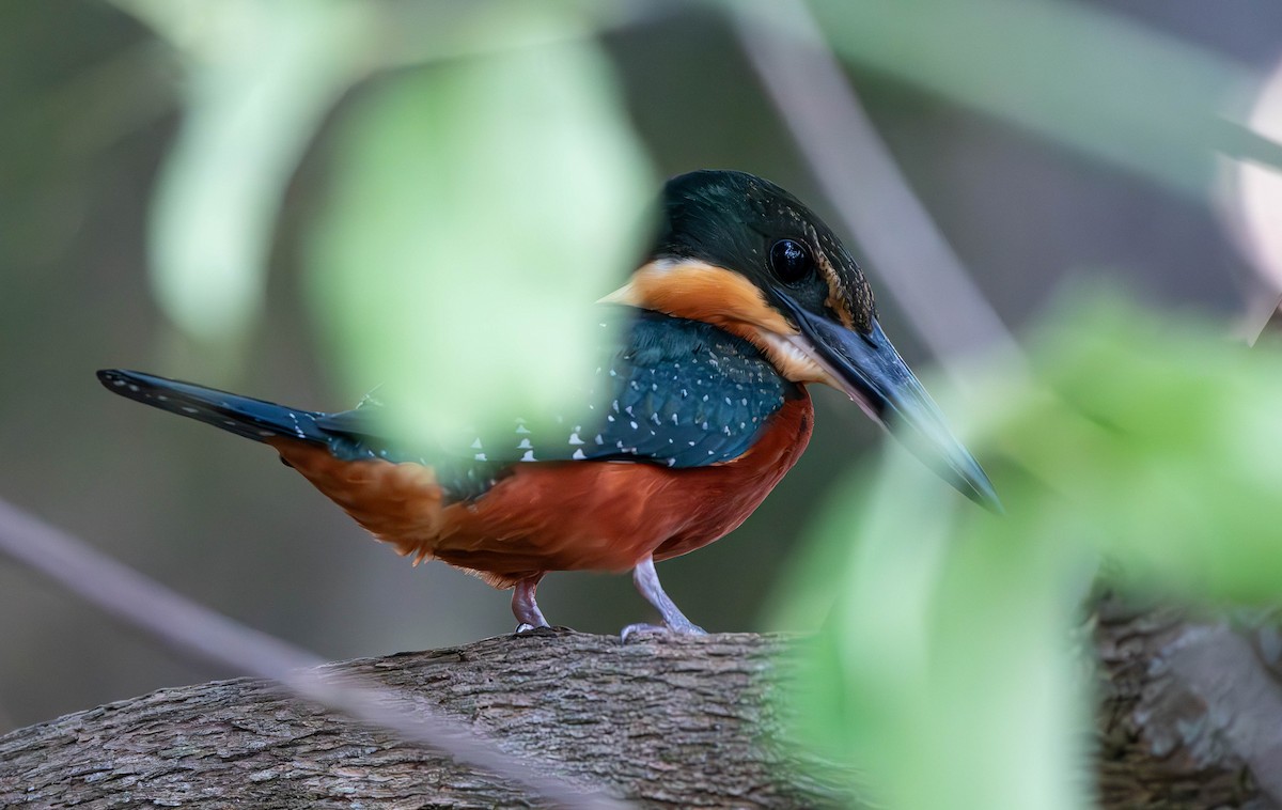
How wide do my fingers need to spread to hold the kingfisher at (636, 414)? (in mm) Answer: 73 mm.
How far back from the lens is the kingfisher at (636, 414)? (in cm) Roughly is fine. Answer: 37 cm.
